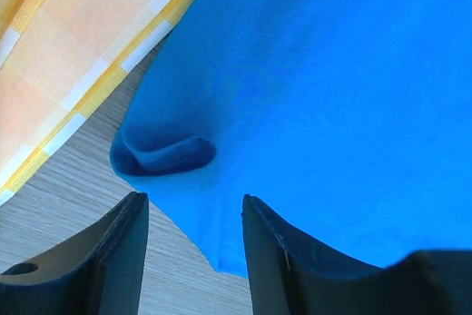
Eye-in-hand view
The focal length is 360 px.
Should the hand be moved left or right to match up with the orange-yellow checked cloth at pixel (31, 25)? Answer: Left
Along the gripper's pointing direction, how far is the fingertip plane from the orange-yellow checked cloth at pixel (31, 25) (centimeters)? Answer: 3.4 centimeters
